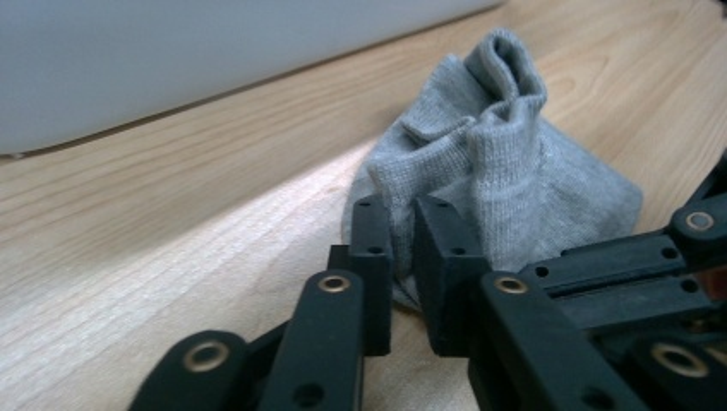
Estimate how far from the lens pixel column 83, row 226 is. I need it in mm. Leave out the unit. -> 101
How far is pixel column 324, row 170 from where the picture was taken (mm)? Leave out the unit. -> 131
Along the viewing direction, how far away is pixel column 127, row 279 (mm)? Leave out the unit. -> 96
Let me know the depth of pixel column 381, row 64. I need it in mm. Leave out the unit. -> 172
